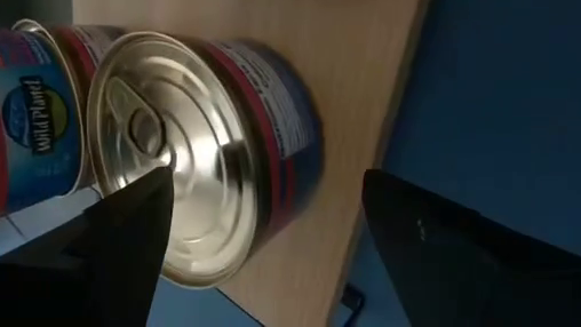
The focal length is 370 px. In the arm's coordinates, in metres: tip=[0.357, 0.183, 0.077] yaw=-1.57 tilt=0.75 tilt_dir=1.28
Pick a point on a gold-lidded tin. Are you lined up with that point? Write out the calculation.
Gold-lidded tin: at (204, 156)
Where the gripper would land, going straight down: (274, 189)
Error right in the image ~ -0.015 m
Error up in the image ~ 0.011 m
Image right, in the arm's axes = (cos(yaw), sin(yaw)) = (cos(-1.57), sin(-1.57)) = (0.001, -1.000)
Image up, in the arm's axes = (-sin(yaw), cos(yaw)) = (1.000, 0.001)
Move = error right * image right + error up * image up = -0.015 * (0.001, -1.000) + 0.011 * (1.000, 0.001) = (0.011, 0.015) m
Goal = tip + move = (0.357, 0.183) + (0.011, 0.015) = (0.368, 0.198) m
Distance to move = sqrt(0.011**2 + 0.015**2) = 0.019 m
Lined up (within 0.02 m)? 0.019 < 0.02, so yes
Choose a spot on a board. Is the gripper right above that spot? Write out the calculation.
Board: at (375, 64)
Where the gripper would land, going straight down: (274, 189)
Error right in the image ~ 0.017 m
Error up in the image ~ 0.037 m
Image right, in the arm's axes = (cos(yaw), sin(yaw)) = (cos(-1.57), sin(-1.57)) = (0.001, -1.000)
Image up, in the arm's axes = (-sin(yaw), cos(yaw)) = (1.000, 0.001)
Move = error right * image right + error up * image up = 0.017 * (0.001, -1.000) + 0.037 * (1.000, 0.001) = (0.037, -0.017) m
Goal = tip + move = (0.357, 0.183) + (0.037, -0.017) = (0.394, 0.166) m
Distance to move = sqrt(0.037**2 + (-0.017)**2) = 0.041 m
Lined up (within 0.02 m)? 0.041 >= 0.02, so no
